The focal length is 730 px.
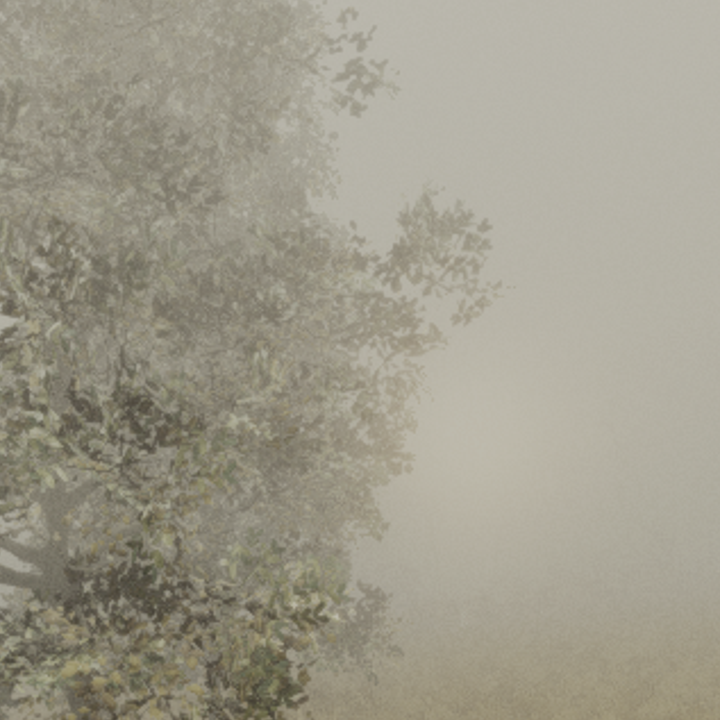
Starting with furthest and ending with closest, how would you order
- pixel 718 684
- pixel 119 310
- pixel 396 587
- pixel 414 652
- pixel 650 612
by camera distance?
pixel 396 587 → pixel 650 612 → pixel 414 652 → pixel 718 684 → pixel 119 310

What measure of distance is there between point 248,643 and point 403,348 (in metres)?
7.15

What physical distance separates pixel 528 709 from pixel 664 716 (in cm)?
335

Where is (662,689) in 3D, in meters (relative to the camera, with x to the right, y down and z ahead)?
(5.84, 6.52, 15.15)

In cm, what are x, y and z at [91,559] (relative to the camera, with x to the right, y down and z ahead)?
(-330, 244, 852)

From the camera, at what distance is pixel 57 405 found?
11.2m

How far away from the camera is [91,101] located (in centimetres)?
801

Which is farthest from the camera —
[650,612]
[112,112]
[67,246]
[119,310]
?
[650,612]

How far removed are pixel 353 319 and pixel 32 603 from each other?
7.68m

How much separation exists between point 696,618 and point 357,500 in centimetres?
1773

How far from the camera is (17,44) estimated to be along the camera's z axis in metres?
9.54

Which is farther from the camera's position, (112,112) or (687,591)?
(687,591)

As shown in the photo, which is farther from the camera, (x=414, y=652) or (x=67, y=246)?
(x=414, y=652)

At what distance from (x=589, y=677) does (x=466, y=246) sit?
475 inches

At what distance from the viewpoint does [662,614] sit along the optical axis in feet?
100

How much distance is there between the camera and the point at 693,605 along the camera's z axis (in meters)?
31.6

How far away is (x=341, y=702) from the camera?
55.7ft

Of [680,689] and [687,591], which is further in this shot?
[687,591]

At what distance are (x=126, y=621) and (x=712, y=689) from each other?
42.5 ft

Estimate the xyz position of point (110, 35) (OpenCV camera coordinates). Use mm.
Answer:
(-4308, -5528, 11971)
